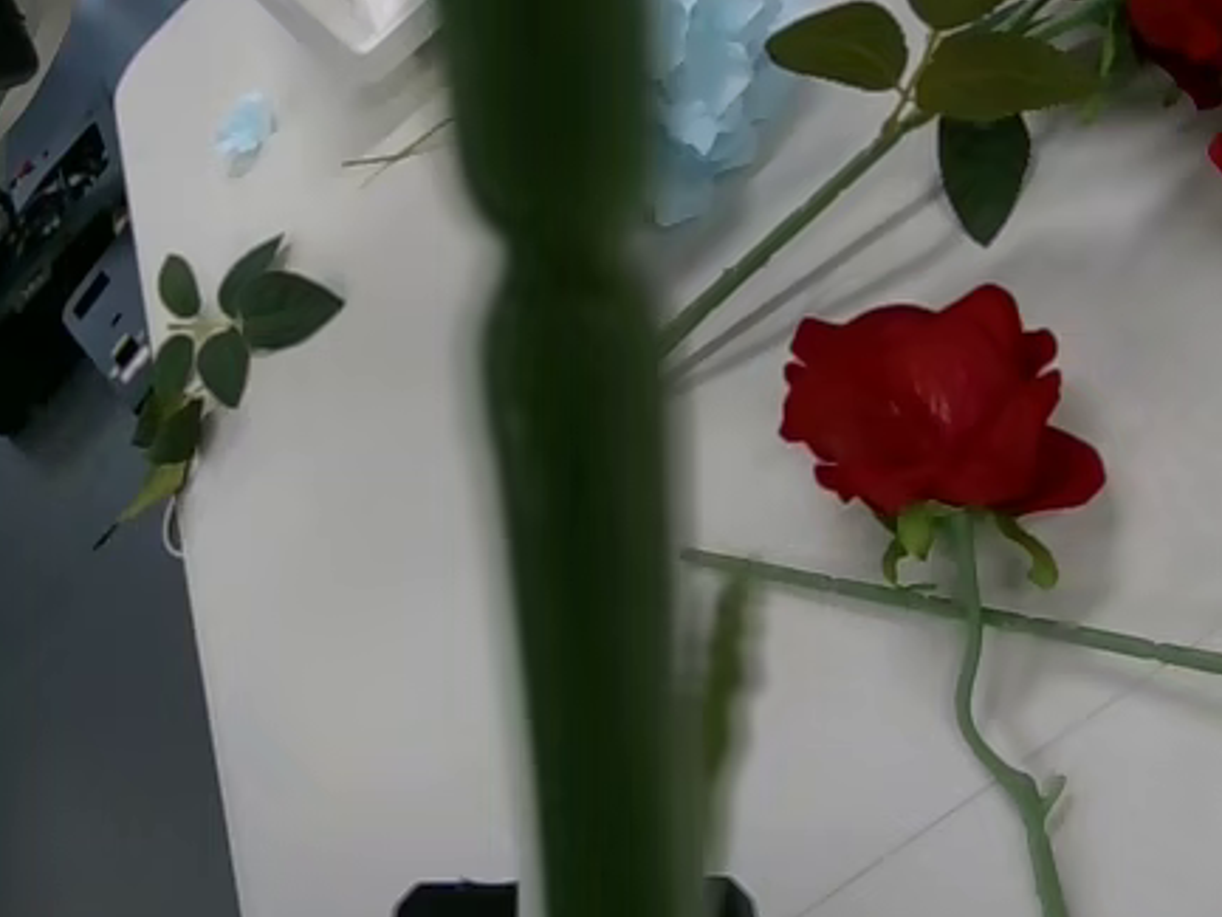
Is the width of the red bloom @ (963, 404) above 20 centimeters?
no
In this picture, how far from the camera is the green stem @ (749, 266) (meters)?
0.423
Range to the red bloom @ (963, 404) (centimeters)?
31.0
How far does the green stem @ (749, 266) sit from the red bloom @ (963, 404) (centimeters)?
12.9
